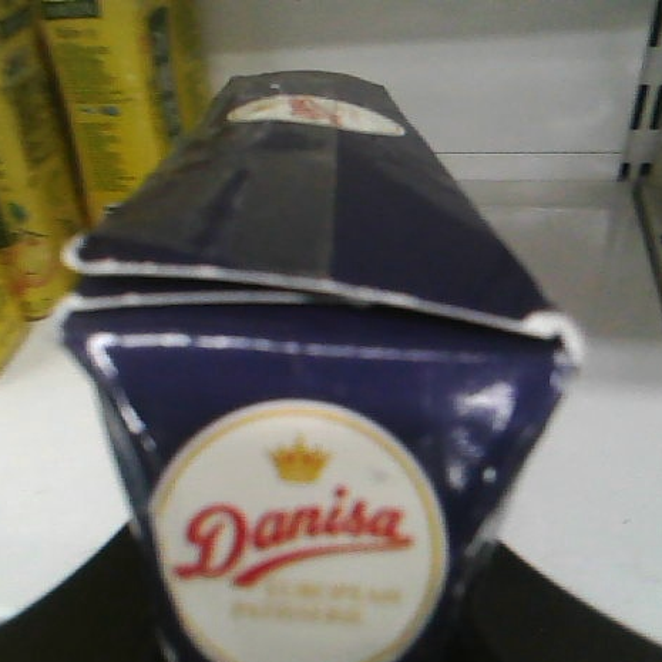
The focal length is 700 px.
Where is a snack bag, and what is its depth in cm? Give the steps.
Position in the image: (331, 369)
Edges: (114, 449), (555, 311)
Apparent size = sqrt((555 - 114)^2 + (449 - 311)^2) = 462 px
Actual size: about 4.4 cm
Distance from the camera = focal length * actual size / apparent size = 700 * 4.4 / 462 = 6.7 cm
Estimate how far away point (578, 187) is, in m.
0.45
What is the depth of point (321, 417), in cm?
6.3
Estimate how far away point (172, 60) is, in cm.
39.9
